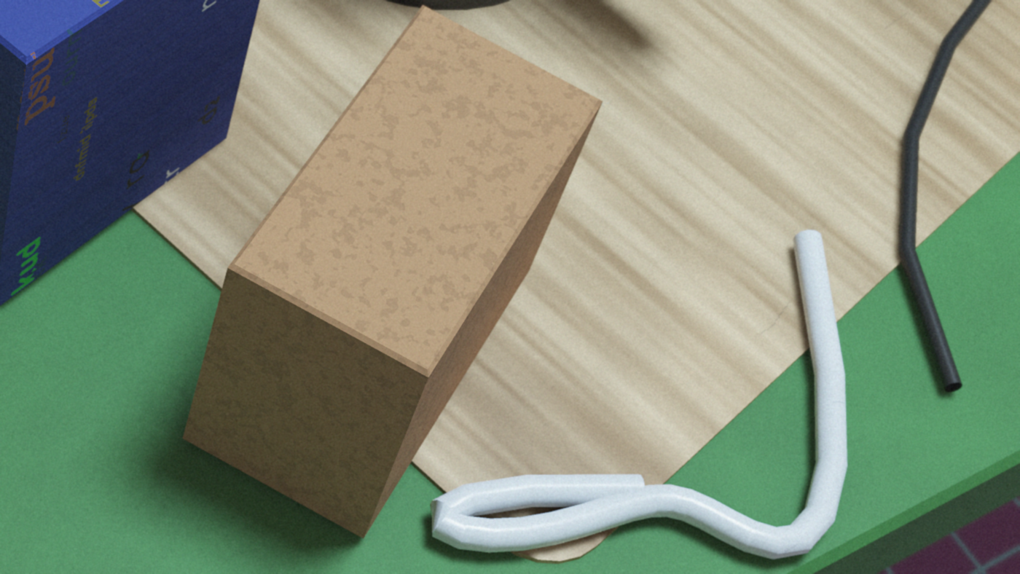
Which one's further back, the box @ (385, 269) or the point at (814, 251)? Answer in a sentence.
Comparing the point at (814, 251) and the box @ (385, 269), the more distant object is the point at (814, 251).
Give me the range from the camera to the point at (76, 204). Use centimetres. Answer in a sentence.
Looking through the camera, the point at (76, 204) is about 44.3 centimetres away.
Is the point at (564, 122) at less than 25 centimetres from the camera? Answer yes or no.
no
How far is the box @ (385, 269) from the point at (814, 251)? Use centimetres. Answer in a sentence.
A straight line from the box @ (385, 269) to the point at (814, 251) would be 13.0 centimetres long.
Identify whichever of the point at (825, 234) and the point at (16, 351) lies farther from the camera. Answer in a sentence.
When the point at (825, 234) and the point at (16, 351) are compared by camera distance, the farther is the point at (825, 234).
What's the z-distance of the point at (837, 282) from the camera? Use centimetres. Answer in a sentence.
The point at (837, 282) appears at a camera distance of 50.4 centimetres.
